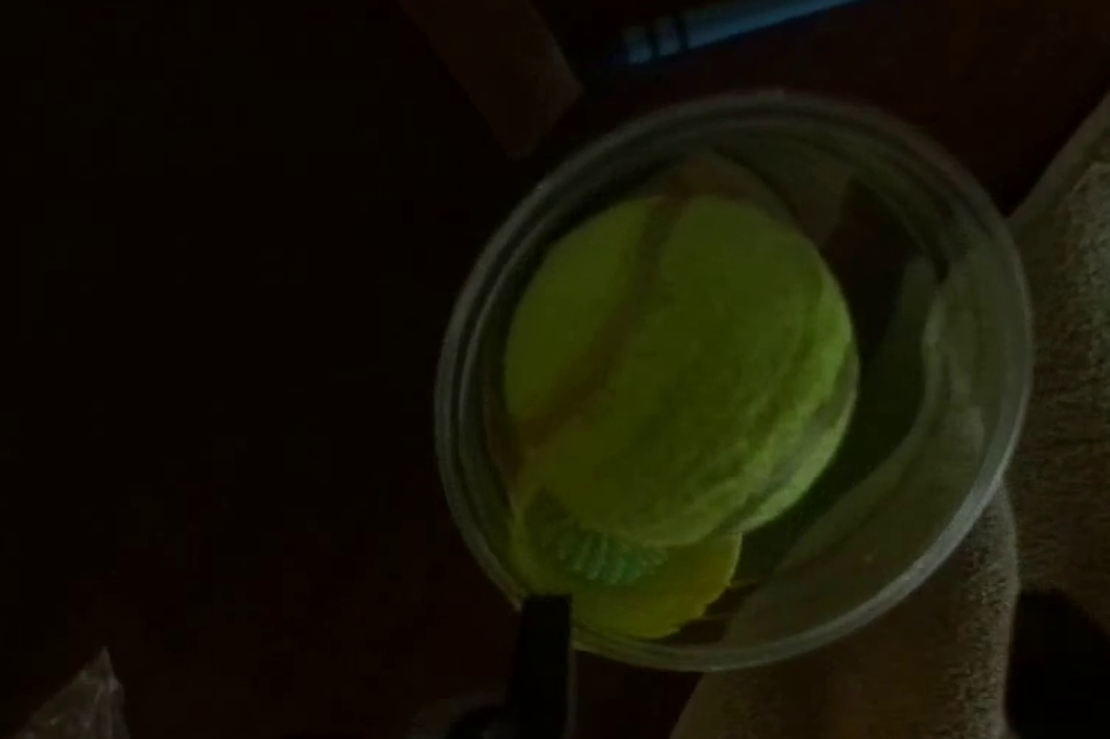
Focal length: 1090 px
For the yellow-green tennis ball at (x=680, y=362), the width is 2.2 inches.
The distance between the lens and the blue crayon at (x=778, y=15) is 9.7 inches.
